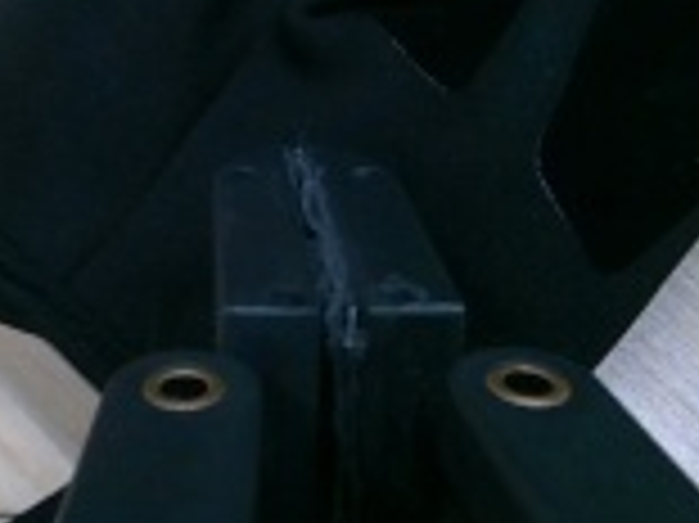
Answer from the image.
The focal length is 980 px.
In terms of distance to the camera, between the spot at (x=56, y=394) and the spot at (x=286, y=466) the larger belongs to the spot at (x=56, y=394).
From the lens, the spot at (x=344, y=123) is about 11.5 centimetres away.
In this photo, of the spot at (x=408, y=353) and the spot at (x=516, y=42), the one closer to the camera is the spot at (x=408, y=353).
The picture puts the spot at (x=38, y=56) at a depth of 11.3 centimetres.
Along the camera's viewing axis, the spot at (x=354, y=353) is 7.6 centimetres out.
